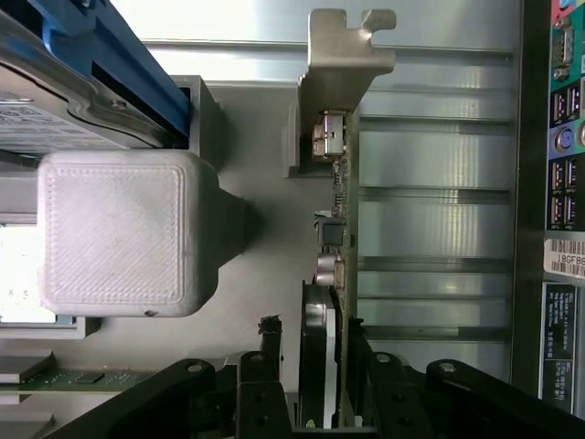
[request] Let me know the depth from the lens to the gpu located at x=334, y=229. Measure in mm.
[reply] 136 mm
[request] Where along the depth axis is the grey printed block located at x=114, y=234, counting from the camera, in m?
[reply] 0.059 m
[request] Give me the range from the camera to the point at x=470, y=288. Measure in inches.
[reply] 8.1 in
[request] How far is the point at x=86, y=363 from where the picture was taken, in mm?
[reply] 200 mm
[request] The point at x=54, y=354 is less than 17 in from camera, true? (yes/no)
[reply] Yes
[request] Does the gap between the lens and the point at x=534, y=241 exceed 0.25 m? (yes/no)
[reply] No
